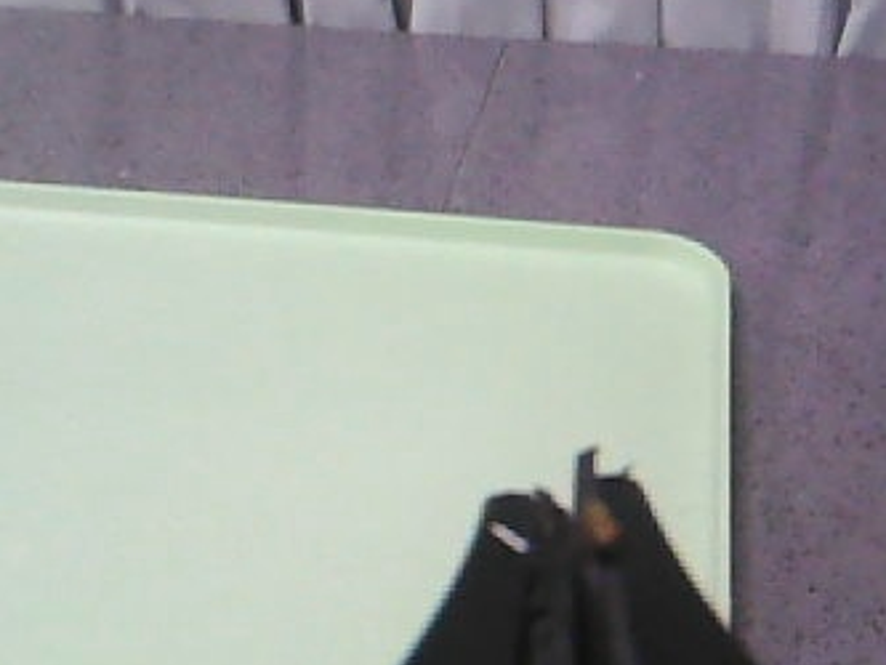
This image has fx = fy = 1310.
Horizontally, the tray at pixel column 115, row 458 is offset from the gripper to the left.
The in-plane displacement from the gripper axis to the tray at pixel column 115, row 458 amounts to 14.6 centimeters to the left and 15.3 centimeters down.
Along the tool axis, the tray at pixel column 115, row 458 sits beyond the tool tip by 28.3 centimeters.
